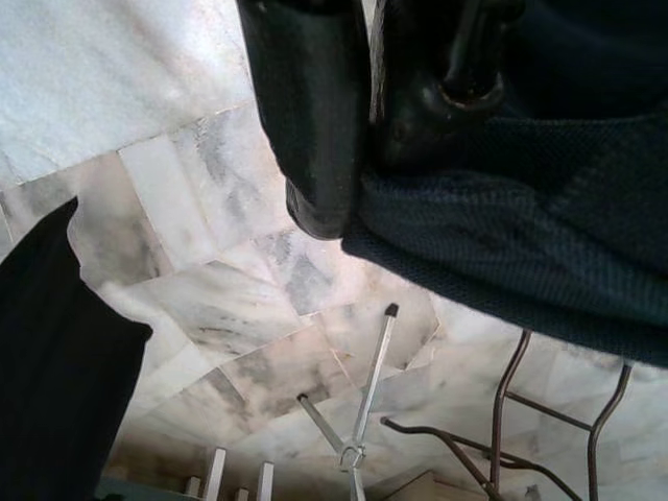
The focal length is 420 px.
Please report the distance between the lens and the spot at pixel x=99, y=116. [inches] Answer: 29.3 in
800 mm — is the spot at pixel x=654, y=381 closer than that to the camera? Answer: No
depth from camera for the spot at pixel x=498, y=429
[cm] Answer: 100.2 cm
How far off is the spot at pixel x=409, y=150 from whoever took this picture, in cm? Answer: 6.4 cm
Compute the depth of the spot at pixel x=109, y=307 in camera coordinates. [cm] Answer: 94.3 cm
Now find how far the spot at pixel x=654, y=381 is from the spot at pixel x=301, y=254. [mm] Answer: 1173 mm
